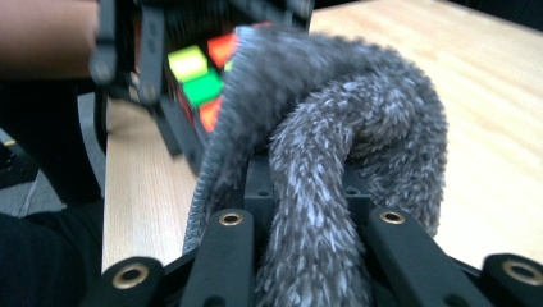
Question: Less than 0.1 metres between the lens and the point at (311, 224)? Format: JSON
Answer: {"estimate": true}

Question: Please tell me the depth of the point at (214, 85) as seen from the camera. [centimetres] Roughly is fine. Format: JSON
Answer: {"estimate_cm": 12}

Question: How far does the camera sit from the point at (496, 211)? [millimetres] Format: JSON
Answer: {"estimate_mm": 206}

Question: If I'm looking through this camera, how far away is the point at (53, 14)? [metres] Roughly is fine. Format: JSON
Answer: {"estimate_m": 0.23}

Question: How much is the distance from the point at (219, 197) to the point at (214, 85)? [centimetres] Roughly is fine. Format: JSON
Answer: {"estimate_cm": 5}

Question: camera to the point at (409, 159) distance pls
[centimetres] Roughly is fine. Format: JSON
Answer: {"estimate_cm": 8}

